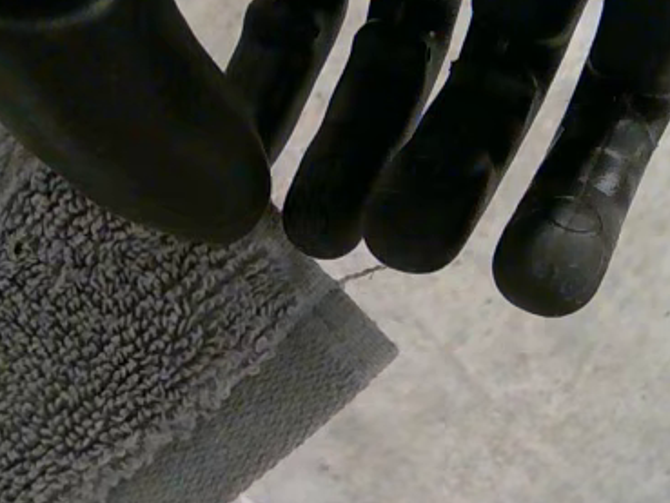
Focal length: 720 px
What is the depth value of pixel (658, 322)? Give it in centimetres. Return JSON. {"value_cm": 71.8}
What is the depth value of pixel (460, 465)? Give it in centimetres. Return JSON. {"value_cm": 76.5}
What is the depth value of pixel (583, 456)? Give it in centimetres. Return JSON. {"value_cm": 73.9}
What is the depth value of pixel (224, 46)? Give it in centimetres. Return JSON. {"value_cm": 79.2}
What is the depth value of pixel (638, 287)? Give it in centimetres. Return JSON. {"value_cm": 72.0}
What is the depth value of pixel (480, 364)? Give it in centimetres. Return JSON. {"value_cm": 75.5}
